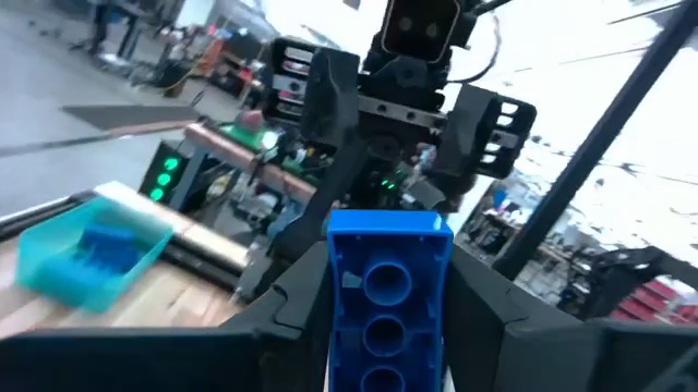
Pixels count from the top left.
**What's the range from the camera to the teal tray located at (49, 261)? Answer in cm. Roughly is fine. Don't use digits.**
forty-two centimetres

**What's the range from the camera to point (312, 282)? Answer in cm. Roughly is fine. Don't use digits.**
eight centimetres

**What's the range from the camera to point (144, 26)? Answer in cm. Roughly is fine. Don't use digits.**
five hundred twenty-six centimetres

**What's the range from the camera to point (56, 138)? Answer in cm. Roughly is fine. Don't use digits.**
two hundred sixty-two centimetres

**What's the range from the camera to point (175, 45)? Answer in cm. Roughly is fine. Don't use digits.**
five hundred thirty-four centimetres

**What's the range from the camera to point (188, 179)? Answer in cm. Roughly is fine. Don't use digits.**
one hundred sixty-three centimetres

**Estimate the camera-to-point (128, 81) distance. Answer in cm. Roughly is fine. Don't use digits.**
five hundred fourteen centimetres

